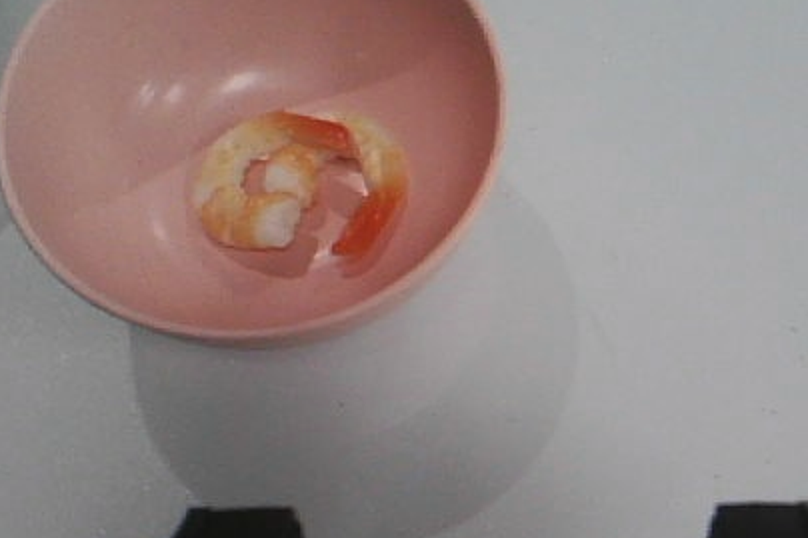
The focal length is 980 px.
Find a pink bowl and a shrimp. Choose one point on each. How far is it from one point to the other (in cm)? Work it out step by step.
Pink bowl: pixel (225, 15), depth ≈ 30.4 cm
Shrimp: pixel (293, 147), depth ≈ 30.6 cm
Difference across the image ≈ 4.5 cm
Depth difference = 30.6 - 30.4 = 0.2 cm
Total distance = √(difference across the image² + depth difference²) = √(4.5² + 0.2²) = 4.5 cm
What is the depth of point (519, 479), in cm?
29.4
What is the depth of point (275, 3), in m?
0.30
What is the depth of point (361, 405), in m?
0.30
